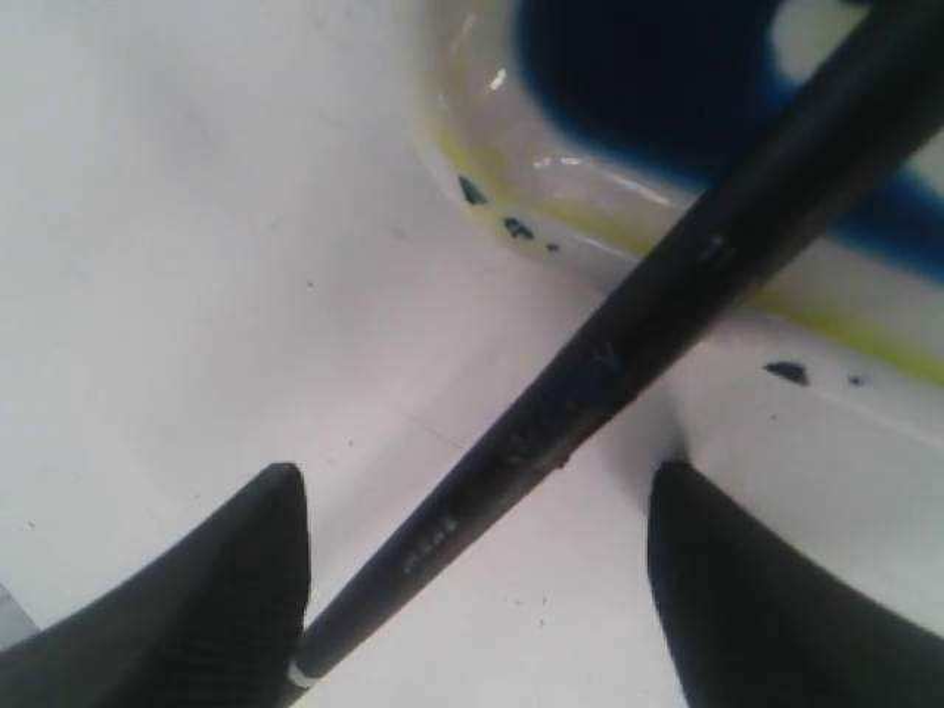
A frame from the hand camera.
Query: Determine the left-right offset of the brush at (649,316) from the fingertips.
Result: Right by 2.0cm
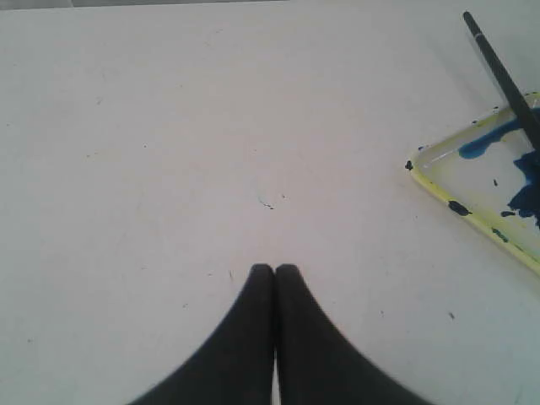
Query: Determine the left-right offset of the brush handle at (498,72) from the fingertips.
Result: Right by 22.5cm
